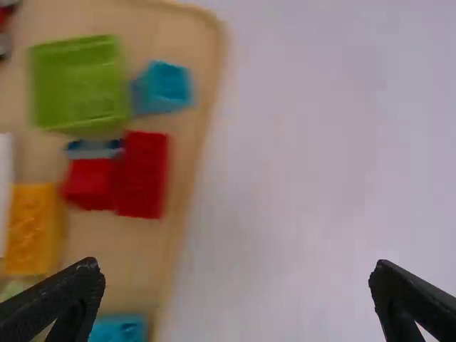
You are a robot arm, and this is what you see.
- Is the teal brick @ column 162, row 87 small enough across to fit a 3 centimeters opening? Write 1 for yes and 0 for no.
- 0
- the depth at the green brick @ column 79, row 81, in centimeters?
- Depth: 21.7 centimeters.
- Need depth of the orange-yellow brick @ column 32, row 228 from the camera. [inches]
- 8.0 inches from the camera.
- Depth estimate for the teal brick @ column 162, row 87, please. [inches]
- It's about 8.4 inches away.
